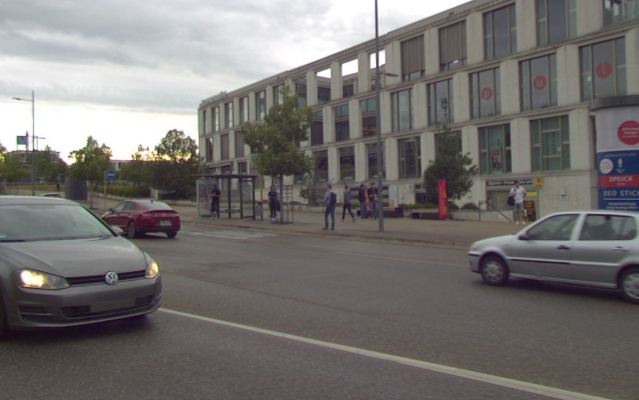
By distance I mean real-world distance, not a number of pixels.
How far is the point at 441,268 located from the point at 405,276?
2.01 m

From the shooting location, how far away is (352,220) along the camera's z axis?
27.6 metres

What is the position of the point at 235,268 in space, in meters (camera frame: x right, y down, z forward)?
(-1.92, 1.50, 12.86)

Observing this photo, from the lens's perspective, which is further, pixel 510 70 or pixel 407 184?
pixel 407 184

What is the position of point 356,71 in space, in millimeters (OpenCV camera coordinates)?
(3356, -11444, 51122)

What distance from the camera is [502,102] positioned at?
38424 millimetres

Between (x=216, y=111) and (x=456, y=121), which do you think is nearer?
(x=456, y=121)

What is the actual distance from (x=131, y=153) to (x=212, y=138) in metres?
17.2

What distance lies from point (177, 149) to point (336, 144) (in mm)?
14973

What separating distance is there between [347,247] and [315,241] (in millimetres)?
3432

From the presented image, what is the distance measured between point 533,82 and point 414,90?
10742 mm

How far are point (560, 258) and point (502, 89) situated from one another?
31348 mm

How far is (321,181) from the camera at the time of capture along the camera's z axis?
37810mm

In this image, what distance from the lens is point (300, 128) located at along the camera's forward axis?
87.7ft

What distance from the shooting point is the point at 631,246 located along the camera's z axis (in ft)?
28.2

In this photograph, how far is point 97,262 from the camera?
7213mm

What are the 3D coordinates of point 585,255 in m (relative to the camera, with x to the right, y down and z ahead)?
(4.24, 0.85, 9.05)

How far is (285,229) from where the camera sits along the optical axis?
25370 mm

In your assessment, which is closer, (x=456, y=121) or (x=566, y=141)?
(x=566, y=141)

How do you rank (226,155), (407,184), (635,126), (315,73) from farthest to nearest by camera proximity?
(226,155) > (315,73) > (407,184) > (635,126)

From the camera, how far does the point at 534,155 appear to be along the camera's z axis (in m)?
37.2

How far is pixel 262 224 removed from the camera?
29.4m

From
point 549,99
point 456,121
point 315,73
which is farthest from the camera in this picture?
point 315,73
